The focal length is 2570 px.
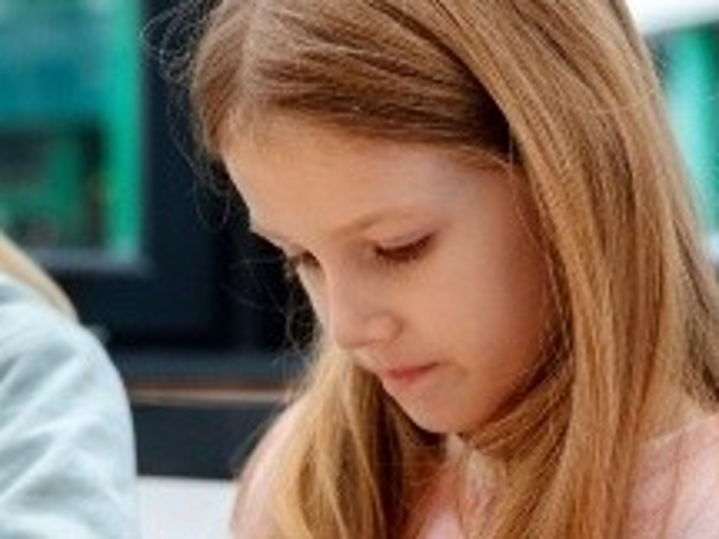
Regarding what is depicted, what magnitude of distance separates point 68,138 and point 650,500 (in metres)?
1.46

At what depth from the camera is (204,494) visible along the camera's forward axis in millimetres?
2372

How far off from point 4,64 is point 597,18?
4.66 ft

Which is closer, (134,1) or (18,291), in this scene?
(18,291)

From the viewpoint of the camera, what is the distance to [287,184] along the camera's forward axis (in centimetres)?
139

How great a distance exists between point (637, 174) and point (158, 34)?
1245mm

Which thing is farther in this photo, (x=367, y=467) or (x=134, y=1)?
(x=134, y=1)

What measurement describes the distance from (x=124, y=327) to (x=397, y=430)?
109cm

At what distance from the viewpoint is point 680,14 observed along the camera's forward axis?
8.53 ft

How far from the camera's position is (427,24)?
140cm

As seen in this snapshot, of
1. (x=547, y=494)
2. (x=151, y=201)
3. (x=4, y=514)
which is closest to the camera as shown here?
(x=547, y=494)

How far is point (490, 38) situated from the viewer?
140 cm

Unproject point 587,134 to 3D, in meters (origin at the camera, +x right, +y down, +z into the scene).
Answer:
(0.13, -0.07, 1.42)

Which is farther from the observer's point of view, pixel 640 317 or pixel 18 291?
pixel 18 291

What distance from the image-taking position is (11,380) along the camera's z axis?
1779 mm

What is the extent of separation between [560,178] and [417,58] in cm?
10

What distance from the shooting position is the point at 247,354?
2621 millimetres

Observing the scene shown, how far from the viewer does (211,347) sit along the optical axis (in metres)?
2.65

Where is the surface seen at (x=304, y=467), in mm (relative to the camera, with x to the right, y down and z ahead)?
(-34, 122, 1576)

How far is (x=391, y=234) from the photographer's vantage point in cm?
137

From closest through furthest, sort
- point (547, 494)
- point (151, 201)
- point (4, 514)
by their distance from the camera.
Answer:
point (547, 494) → point (4, 514) → point (151, 201)

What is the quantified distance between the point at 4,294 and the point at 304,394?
0.33 metres

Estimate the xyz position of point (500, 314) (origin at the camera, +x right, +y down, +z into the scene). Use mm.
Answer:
(77, 24, 1397)
